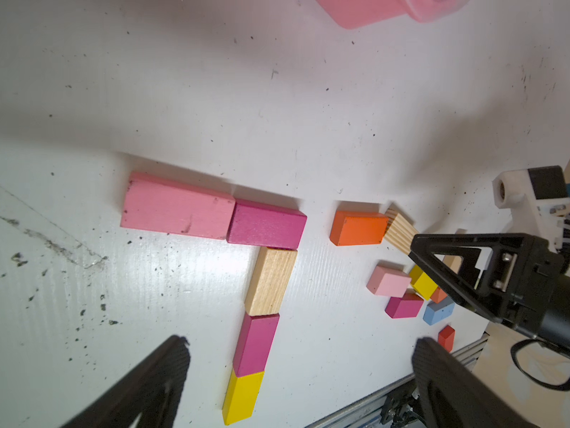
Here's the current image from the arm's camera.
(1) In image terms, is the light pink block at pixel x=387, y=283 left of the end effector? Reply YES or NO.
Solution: NO
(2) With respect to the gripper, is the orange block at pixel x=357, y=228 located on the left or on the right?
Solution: right
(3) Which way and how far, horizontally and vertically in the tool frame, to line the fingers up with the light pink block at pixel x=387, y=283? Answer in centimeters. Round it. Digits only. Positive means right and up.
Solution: [10, -11]
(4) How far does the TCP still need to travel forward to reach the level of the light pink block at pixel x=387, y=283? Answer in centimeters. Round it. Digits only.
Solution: 16
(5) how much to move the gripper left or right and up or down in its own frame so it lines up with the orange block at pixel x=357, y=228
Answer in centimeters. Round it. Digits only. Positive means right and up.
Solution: [5, -3]
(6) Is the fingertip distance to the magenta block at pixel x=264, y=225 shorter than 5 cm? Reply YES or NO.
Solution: NO
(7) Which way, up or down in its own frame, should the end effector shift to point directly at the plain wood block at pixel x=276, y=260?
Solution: down
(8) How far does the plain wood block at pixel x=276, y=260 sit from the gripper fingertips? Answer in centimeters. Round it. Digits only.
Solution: 11
